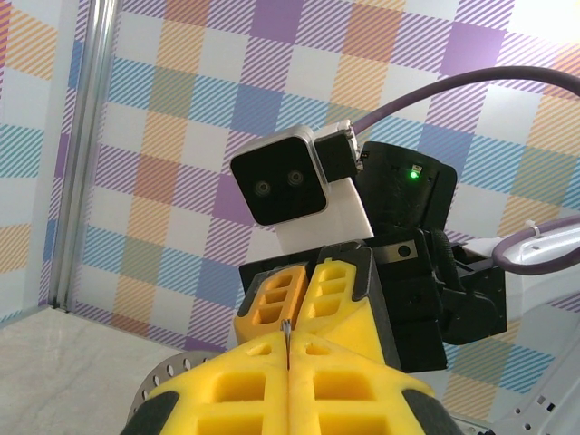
> Which of the point at (256, 281) and the point at (477, 269) is at the greater distance from the camera? Format: JSON
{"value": "point at (477, 269)"}
> I'd like to know the distance between the point at (562, 228) and the point at (87, 155). (Unit: mm) Format: JSON
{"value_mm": 782}
> Estimate how far from the lens the point at (477, 287) is. (Unit: mm) Format: JSON
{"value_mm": 255}
